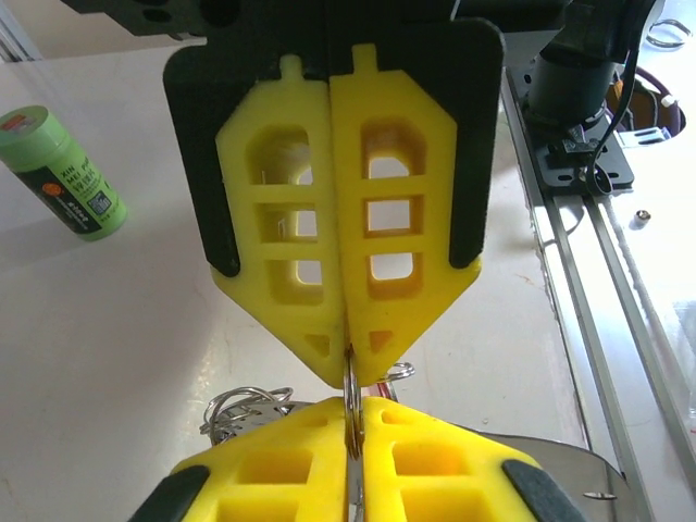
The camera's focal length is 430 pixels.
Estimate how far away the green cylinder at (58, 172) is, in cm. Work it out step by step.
Real span ≈ 4.8 cm
Endpoints: (35, 193), (83, 152)
Apparent span = √((83 - 35)² + (193 - 152)²) = 63 px
Distance = focal length · real span / apparent span = 430 · 4.8 / 63 = 32.8 cm
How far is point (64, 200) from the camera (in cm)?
34.2
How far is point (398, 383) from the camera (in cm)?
26.8
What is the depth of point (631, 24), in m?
0.28
